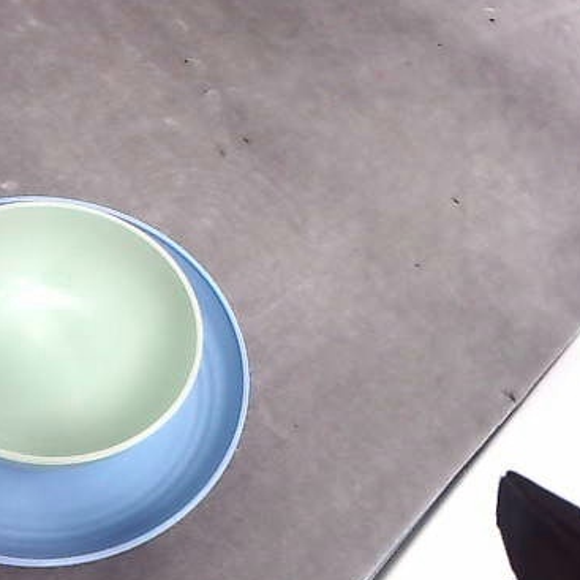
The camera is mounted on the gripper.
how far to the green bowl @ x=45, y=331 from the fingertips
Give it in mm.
Roughly 279 millimeters.
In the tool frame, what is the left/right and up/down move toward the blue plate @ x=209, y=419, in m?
Go 0.014 meters left and 0.107 meters down.
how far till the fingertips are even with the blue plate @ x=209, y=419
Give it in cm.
22.8 centimeters in the pointing direction.
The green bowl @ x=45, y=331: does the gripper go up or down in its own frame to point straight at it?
The gripper should go down.
